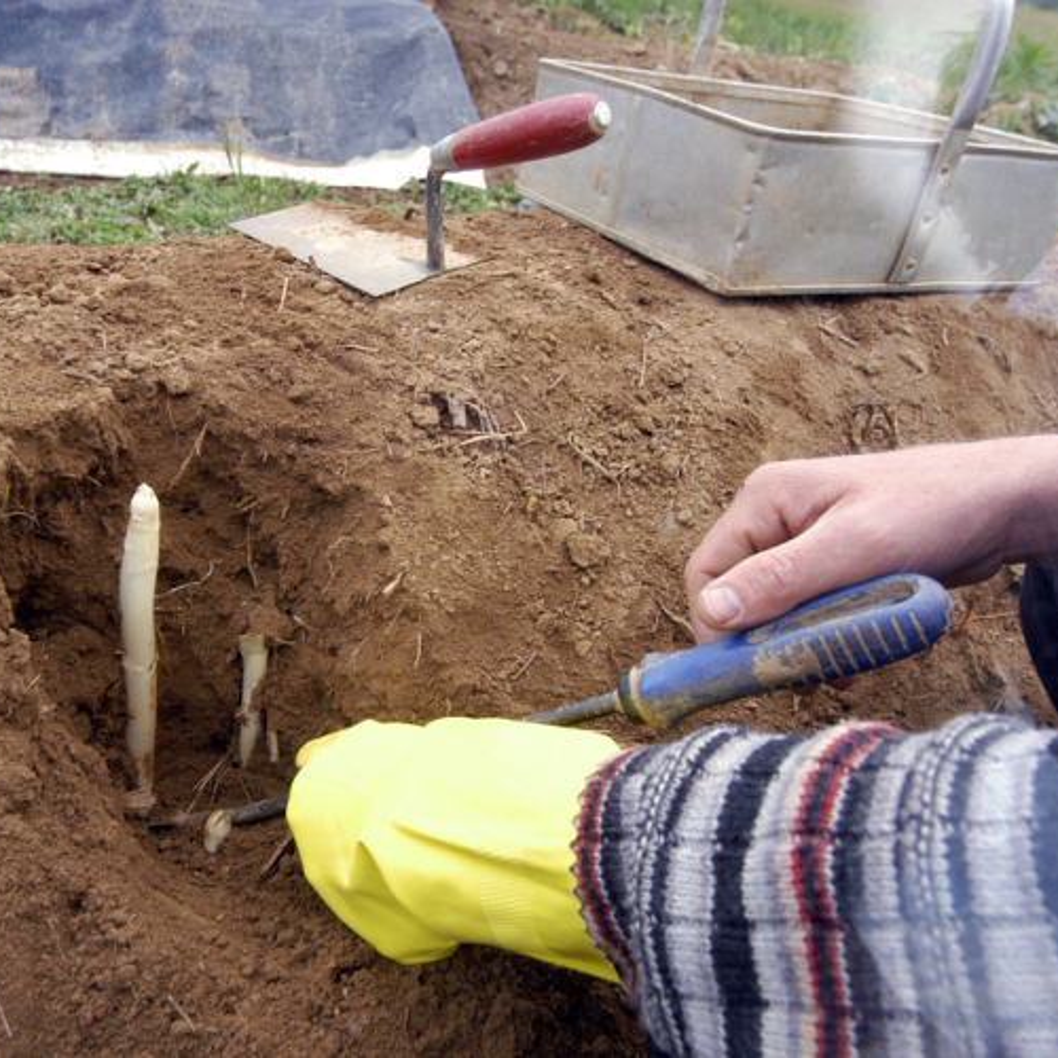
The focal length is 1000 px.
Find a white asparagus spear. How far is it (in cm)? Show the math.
Pixel: (140, 633)
Opposite edges: (140, 485), (149, 807)
Size in pixels = sqrt((149 - 140)^2 + (807 - 485)^2) = 322 px
Physical size: about 17.7 cm
Distance = focal length * physical size / size in pixels = 1000 * 17.7 / 322 = 55.0 cm
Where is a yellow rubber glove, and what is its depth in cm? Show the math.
Pixel: (451, 834)
Opposite edges: (290, 800), (570, 864)
Size in pixels = sqrt((570 - 290)^2 + (864 - 800)^2) = 287 px
Physical size: about 10.6 cm
Distance = focal length * physical size / size in pixels = 1000 * 10.6 / 287 = 36.9 cm
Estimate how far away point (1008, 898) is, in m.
0.25
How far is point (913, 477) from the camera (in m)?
0.41
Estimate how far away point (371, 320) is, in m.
0.66
